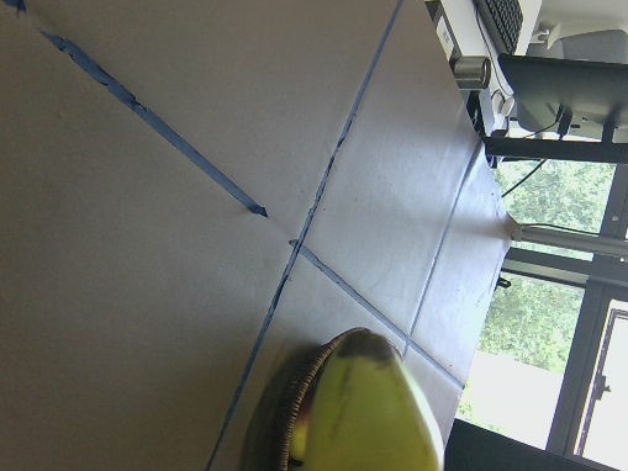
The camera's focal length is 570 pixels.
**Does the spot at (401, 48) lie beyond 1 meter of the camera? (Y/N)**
N

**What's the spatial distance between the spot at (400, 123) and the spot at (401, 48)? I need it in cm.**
9.9 centimeters

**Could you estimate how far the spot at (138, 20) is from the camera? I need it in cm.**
41.6 centimeters

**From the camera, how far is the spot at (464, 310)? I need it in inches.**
46.5 inches

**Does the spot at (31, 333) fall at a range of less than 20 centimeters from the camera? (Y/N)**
N

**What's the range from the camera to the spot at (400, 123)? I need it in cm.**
79.9 centimeters

